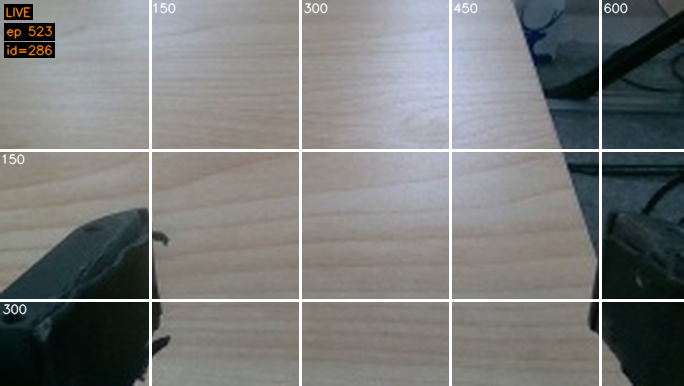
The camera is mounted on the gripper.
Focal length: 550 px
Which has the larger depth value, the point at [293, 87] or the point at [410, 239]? point at [293, 87]
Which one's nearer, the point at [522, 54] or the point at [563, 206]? point at [563, 206]
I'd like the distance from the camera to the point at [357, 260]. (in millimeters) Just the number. 155
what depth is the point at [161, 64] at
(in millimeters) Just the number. 243
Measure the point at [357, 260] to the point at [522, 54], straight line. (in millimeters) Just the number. 134
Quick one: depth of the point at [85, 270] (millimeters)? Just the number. 72
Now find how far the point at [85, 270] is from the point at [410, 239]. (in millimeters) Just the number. 103
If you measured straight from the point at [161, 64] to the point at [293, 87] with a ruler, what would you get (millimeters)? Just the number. 65
